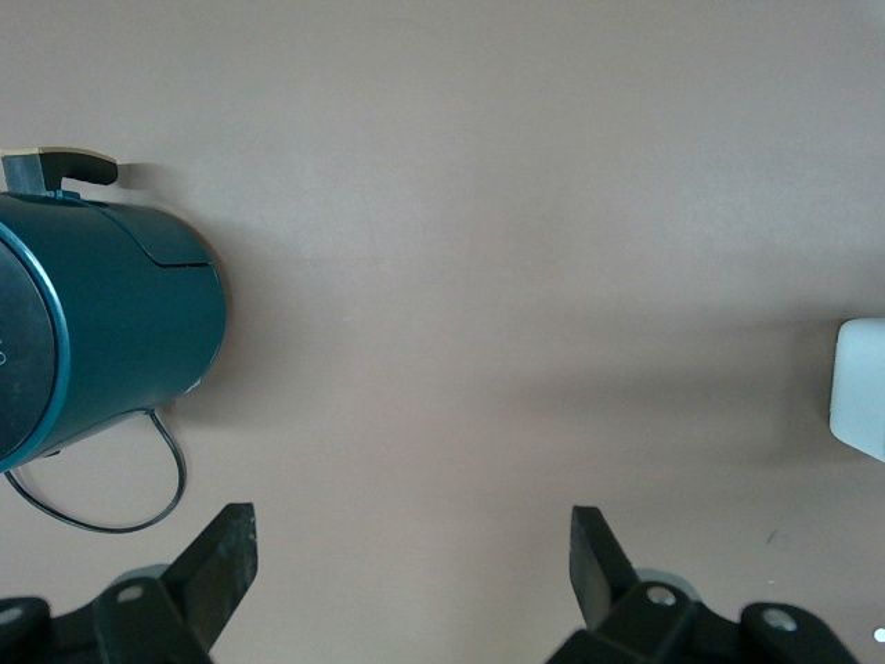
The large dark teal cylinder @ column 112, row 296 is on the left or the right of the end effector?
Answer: Going by the photo, left.
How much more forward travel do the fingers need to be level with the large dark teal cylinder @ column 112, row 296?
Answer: 26.4 centimetres forward.
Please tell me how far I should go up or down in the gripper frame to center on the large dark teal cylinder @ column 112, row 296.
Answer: Move the gripper 7.2 centimetres up.
